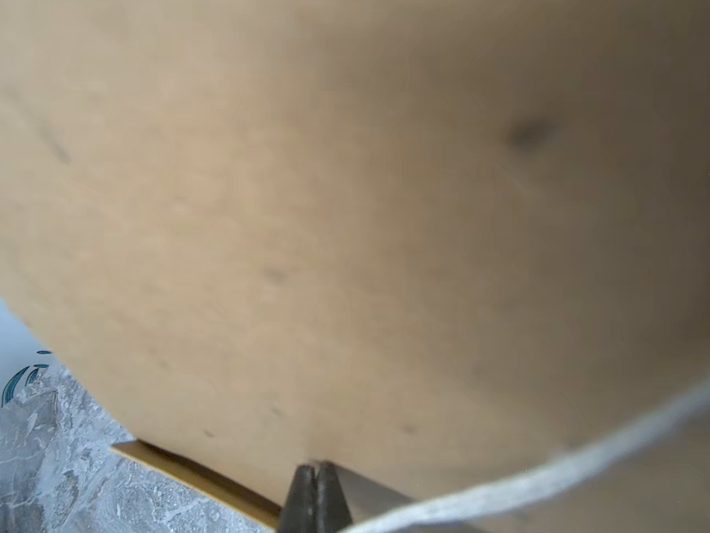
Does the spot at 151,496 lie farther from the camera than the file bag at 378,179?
Yep.
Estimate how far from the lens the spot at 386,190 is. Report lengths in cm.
4.2 cm.
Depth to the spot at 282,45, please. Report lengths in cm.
3.6 cm.
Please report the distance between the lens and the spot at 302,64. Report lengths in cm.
3.6 cm.
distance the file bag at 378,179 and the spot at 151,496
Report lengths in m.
0.406 m.
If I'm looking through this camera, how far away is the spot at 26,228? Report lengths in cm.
6.9 cm.
